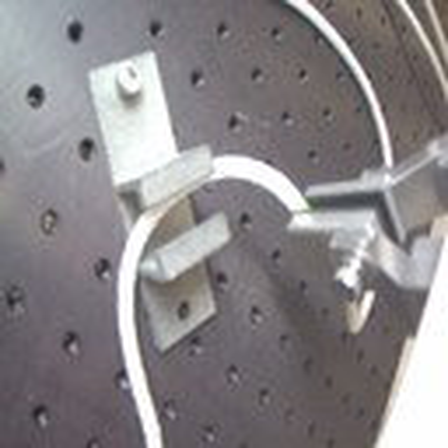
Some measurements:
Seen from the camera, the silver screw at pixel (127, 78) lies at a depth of 13 centimeters.
